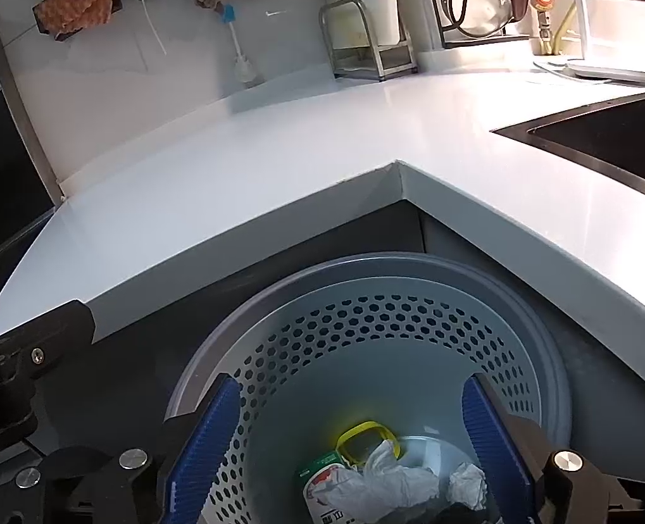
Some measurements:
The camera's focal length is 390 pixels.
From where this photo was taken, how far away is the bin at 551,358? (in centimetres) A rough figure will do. ~19 cm
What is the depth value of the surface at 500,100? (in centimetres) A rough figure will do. ~40 cm
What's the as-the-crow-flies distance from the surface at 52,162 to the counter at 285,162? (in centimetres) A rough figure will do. ~65 cm
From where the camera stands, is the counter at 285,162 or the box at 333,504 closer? the box
